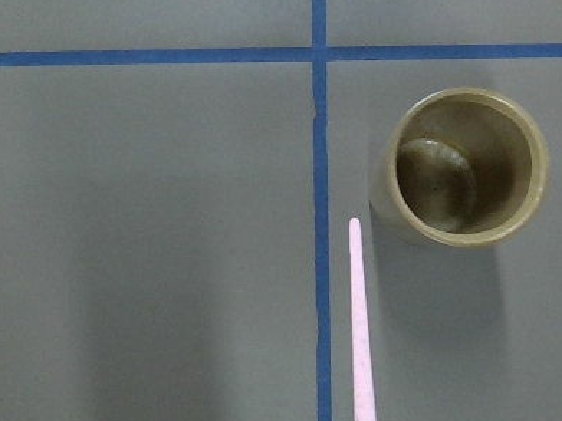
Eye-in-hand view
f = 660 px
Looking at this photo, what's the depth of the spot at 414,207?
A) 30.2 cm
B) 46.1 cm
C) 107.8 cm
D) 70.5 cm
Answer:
B)
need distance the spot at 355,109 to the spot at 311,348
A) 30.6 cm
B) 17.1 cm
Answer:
B)
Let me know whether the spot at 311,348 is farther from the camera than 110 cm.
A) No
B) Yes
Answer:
A)
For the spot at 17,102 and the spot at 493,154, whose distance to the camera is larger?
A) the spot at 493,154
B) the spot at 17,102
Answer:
B)
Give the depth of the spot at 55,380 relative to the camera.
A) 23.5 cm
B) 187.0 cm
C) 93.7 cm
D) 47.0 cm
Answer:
D)
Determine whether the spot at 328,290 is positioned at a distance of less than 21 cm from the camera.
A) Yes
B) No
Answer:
B)
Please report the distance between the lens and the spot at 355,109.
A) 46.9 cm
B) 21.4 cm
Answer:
A)
